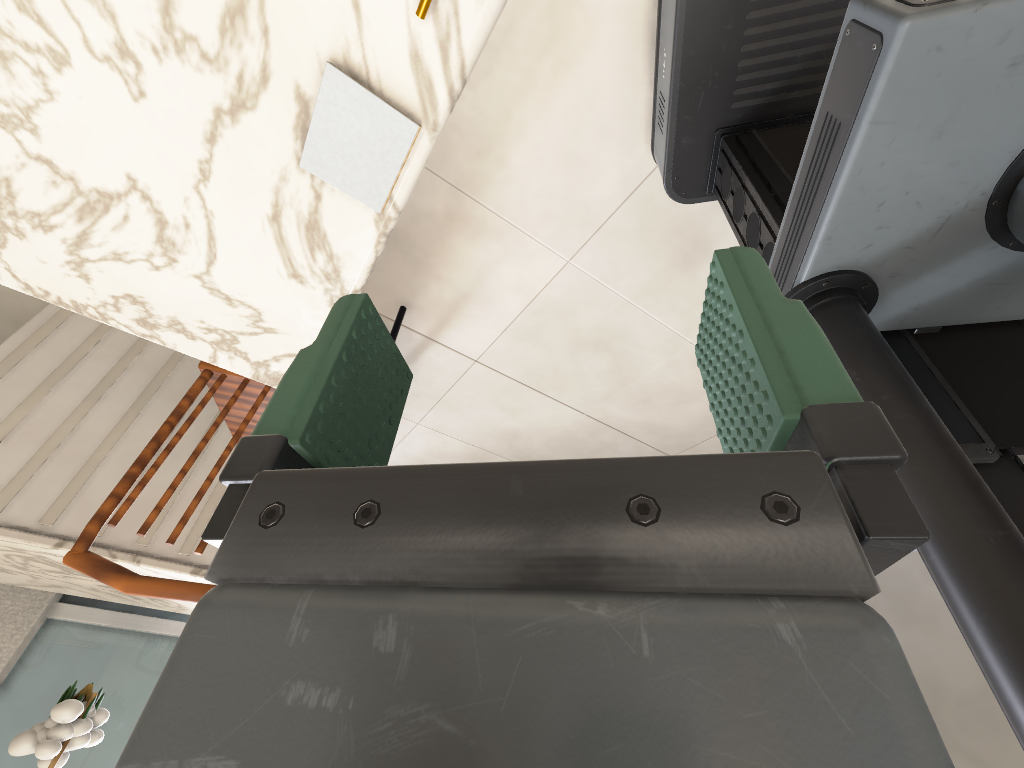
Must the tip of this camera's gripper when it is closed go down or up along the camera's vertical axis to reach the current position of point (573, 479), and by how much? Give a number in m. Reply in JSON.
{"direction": "down", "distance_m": 0.033}

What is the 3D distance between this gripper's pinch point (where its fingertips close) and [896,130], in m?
0.374

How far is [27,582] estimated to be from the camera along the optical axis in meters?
1.682

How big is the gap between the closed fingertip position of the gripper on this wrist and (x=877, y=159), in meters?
0.376

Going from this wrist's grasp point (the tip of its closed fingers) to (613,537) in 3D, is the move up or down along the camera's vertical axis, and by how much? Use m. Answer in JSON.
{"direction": "down", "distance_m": 0.040}

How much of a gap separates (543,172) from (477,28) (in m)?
0.863

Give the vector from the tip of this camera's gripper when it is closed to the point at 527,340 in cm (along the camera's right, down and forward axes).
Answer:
(5.3, -15.2, 153.1)

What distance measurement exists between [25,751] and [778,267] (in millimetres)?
2312

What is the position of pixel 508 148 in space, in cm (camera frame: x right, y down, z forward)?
(-0.9, -62.4, 112.3)

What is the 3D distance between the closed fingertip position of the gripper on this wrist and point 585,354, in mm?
1598

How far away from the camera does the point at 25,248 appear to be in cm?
56.5

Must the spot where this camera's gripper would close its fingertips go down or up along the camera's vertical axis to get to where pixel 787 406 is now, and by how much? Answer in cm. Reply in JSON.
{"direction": "down", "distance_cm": 2.3}

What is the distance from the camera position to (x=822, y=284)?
0.411 m

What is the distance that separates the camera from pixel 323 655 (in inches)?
2.19

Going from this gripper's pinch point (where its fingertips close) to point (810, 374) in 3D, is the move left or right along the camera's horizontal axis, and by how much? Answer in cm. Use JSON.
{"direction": "right", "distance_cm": 4.6}

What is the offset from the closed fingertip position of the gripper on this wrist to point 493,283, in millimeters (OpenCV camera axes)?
(-71, -328, 1332)

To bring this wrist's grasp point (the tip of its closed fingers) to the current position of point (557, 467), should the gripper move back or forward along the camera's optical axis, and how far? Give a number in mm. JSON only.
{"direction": "back", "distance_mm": 62}

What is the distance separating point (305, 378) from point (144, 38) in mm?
495

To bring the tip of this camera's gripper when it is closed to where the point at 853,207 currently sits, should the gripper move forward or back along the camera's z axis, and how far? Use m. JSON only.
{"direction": "forward", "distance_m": 0.230}

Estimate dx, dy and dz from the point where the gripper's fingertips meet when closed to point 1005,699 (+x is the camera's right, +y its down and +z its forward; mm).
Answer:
(267, 194, 106)
